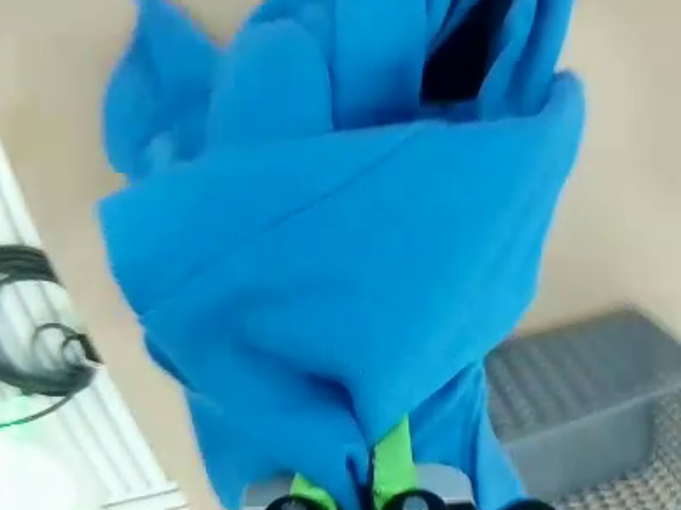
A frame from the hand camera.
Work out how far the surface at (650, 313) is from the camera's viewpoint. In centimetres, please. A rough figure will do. From where the picture was taken, the surface at (650, 313) is about 53 cm away.
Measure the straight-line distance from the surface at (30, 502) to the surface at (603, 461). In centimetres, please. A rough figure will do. In the real scene, the surface at (30, 502) and the surface at (603, 461) are separated by 66 cm, point to point.
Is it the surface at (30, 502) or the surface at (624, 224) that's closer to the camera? Between the surface at (30, 502) and the surface at (624, 224), the one more in the foreground is the surface at (624, 224).
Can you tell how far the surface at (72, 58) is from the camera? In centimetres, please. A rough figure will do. The distance from the camera to the surface at (72, 58) is 41 cm.
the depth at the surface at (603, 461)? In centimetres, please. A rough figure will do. Judging by eye, the surface at (603, 461) is 59 cm from the camera.
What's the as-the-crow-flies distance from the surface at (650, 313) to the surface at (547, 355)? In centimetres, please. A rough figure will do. From the surface at (650, 313) to the surface at (547, 355) it is 13 cm.
